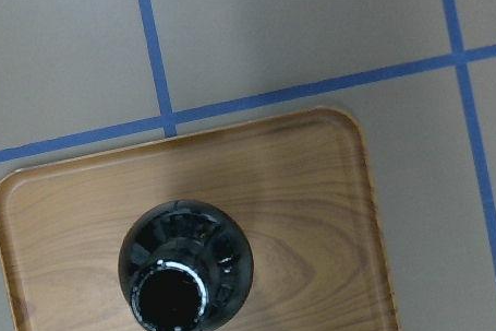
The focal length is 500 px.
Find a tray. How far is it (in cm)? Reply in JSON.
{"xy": [315, 324], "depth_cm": 42.1}
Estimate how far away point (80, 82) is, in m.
0.424
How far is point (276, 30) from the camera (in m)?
0.417
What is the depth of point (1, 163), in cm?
42.7
